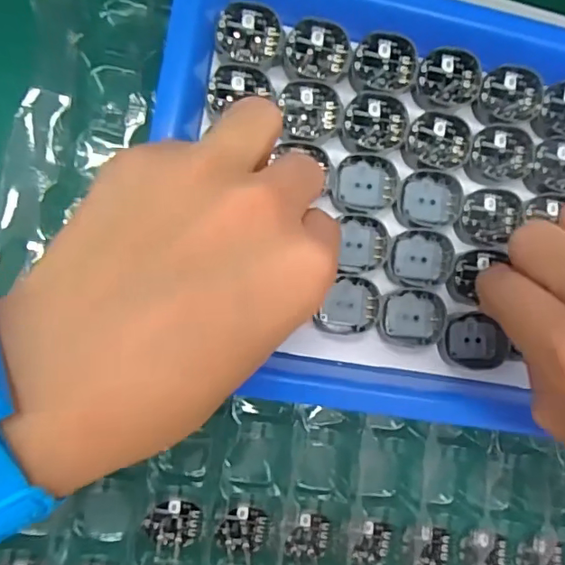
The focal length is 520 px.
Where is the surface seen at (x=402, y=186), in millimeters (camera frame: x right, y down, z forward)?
(52, -42, 223)

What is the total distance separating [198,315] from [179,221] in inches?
0.95

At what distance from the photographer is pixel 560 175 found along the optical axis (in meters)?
0.232

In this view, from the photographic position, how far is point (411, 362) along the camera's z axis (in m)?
0.225

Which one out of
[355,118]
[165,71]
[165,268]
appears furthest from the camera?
[355,118]

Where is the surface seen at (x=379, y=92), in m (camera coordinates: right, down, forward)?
(0.041, -0.081, 0.220)

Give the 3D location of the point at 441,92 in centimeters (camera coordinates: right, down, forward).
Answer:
(7.0, -8.3, 22.6)

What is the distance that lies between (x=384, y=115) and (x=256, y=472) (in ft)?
0.561

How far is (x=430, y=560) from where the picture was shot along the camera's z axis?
249 millimetres

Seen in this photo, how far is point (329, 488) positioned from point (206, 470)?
0.194ft

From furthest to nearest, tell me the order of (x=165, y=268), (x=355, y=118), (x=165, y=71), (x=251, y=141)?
(x=355, y=118), (x=165, y=71), (x=251, y=141), (x=165, y=268)

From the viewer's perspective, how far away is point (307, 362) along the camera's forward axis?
0.720 feet

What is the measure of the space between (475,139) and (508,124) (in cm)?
1.7

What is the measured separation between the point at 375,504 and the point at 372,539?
0.025 metres

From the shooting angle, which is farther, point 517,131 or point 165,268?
point 517,131

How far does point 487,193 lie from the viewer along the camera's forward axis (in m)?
0.227

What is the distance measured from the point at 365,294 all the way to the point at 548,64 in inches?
5.35

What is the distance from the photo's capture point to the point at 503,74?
0.227 metres

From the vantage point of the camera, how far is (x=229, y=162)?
0.463 feet

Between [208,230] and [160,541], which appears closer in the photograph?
[208,230]

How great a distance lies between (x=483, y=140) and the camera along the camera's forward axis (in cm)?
22.7

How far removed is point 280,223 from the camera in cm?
13.1
